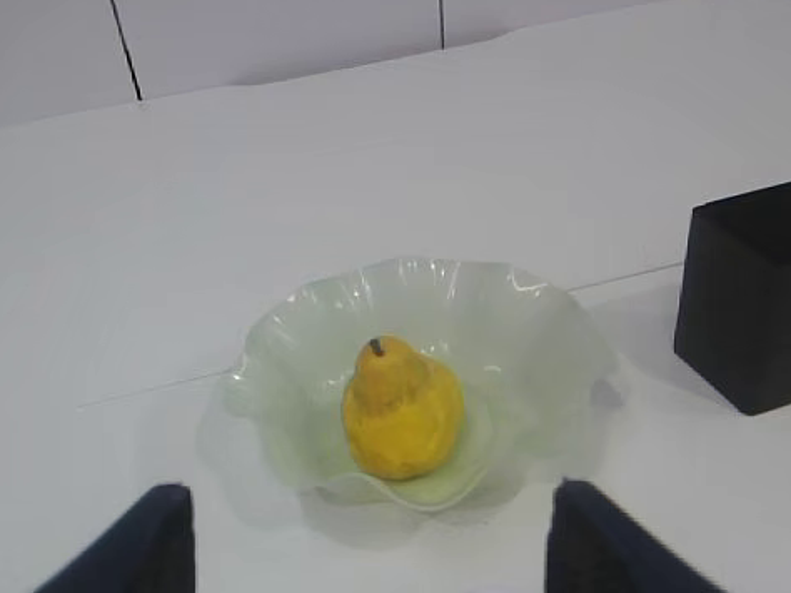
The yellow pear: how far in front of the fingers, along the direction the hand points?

285 millimeters

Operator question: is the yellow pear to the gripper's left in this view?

No

